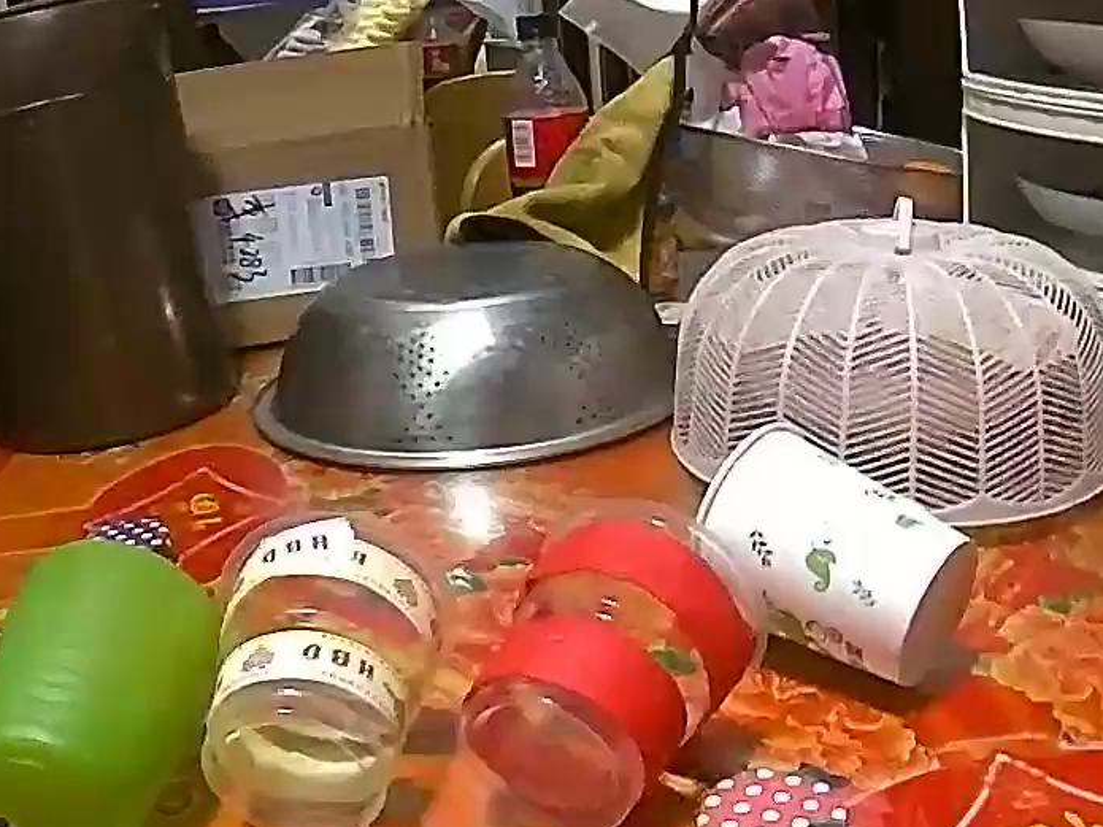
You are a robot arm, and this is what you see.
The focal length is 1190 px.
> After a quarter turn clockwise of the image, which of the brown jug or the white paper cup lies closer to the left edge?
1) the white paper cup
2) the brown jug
1)
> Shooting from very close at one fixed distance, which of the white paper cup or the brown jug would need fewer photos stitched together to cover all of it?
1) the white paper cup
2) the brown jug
1)
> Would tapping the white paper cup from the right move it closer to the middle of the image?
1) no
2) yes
2)
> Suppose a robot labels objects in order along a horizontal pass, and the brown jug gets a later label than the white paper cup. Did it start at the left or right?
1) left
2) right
2)
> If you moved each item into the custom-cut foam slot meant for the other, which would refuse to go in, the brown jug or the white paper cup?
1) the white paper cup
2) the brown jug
2)
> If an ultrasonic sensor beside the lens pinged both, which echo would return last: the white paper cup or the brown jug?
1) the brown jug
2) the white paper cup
1)
